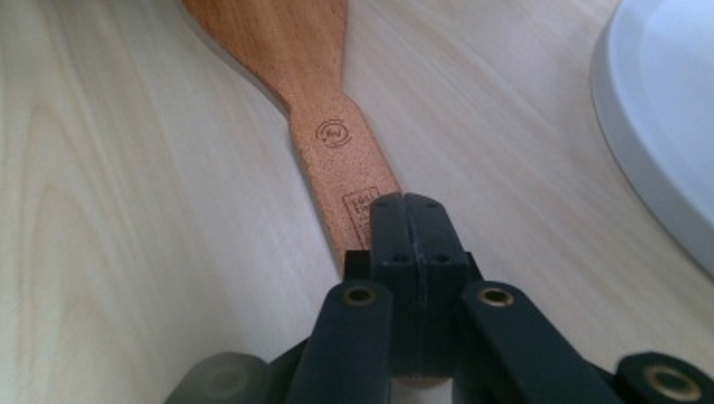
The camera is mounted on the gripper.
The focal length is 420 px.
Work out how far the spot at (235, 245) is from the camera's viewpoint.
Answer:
12.3 centimeters
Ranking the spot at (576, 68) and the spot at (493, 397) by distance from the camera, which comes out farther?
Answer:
the spot at (576, 68)
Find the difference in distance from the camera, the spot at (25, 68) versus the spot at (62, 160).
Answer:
2.5 centimeters
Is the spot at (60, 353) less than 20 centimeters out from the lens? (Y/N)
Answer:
Y
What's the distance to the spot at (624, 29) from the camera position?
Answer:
15.8 centimeters
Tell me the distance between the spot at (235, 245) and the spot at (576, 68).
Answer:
14.4 centimeters
